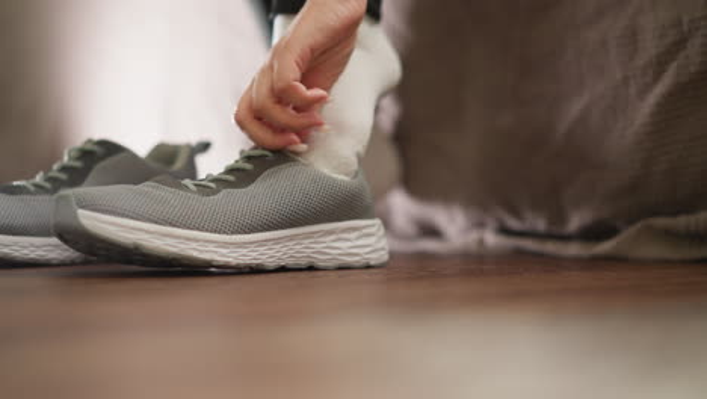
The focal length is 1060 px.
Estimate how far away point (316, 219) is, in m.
0.916
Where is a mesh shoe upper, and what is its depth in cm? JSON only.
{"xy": [237, 201], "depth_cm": 87.8}
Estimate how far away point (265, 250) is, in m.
0.888
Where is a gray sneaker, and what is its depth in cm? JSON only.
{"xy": [230, 219], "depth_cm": 86.6}
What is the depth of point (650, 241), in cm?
103.7
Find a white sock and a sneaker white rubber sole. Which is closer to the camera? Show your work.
White sock: at (351, 100), depth ≈ 98.5 cm
Sneaker white rubber sole: at (224, 248), depth ≈ 86.1 cm
Compare the depths: 86.1 < 98.5
Closer to the camera: sneaker white rubber sole
